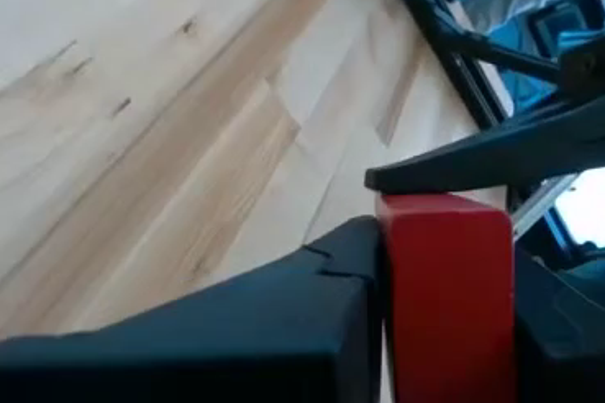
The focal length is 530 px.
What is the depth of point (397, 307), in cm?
6.9
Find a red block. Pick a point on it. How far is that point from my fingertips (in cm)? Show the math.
Where the fingertips would meet: pixel (415, 247), depth ~ 11.0 cm
Red block: pixel (450, 239), depth ~ 7.0 cm
Forward = object depth - fingertip depth = 7.0 - 11.0 = -4.0 cm
Right of the fingertips ~ 0.1 cm
Down from the fingertips ~ -0.8 cm
Total distance = sqrt(forward**2 + right**2 + down**2) = sqrt((-4.0)**2 + 0.1**2 + (-0.8)**2) = 4.1 cm
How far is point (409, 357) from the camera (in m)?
0.07
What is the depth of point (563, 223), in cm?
81.9
